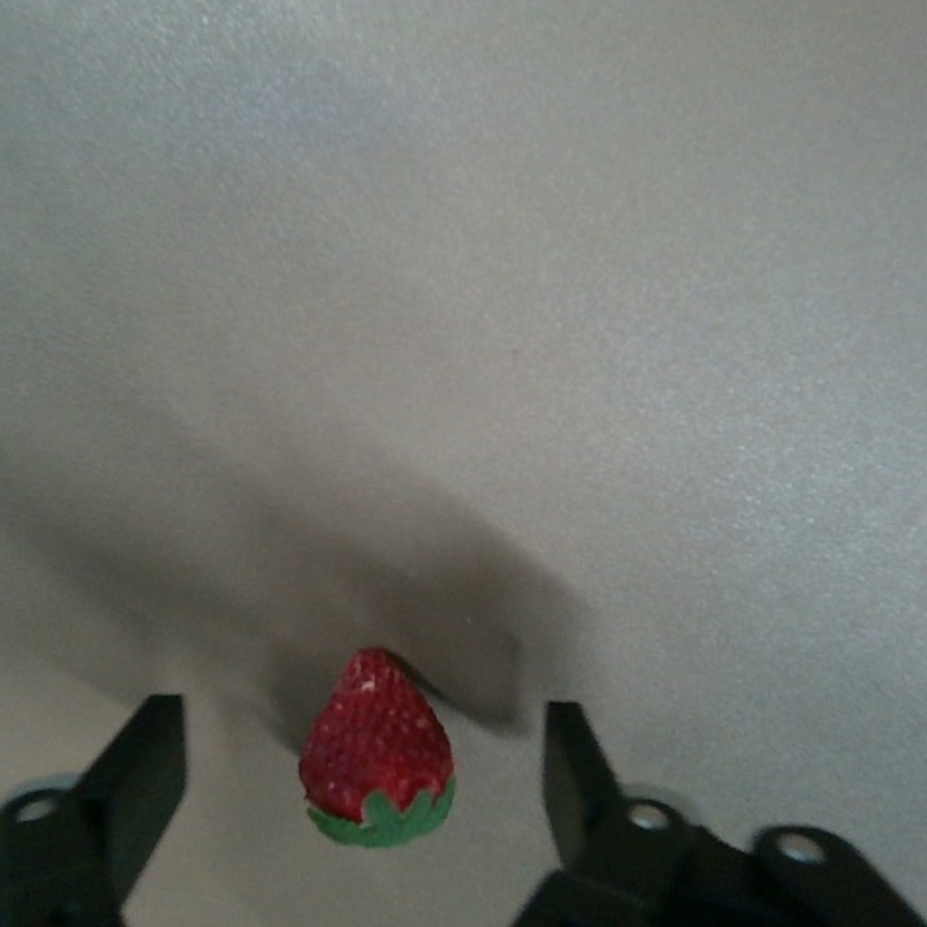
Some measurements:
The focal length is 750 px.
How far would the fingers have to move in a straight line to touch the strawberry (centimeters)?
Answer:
Approx. 3 centimetres
